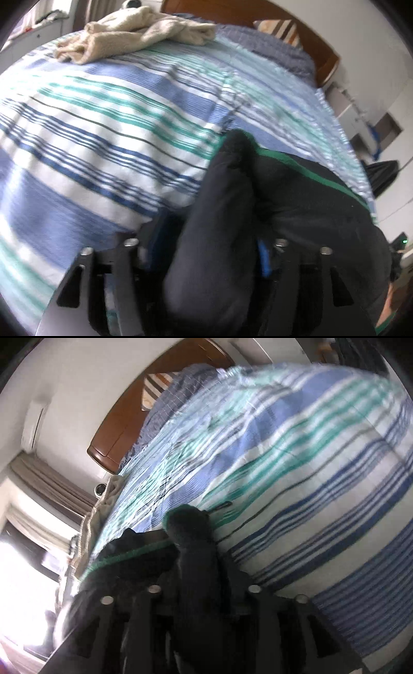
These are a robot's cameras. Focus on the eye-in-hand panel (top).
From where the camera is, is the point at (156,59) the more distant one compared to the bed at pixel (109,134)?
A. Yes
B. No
A. Yes
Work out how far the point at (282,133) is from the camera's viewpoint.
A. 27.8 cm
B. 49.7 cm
A. 27.8 cm
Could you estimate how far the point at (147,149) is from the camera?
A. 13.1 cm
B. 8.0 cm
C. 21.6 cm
A. 13.1 cm
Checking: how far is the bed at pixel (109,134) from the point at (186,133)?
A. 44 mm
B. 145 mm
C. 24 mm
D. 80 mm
D. 80 mm
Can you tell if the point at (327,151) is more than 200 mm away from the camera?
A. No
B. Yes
B. Yes
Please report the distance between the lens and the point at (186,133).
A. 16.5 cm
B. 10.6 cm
A. 16.5 cm
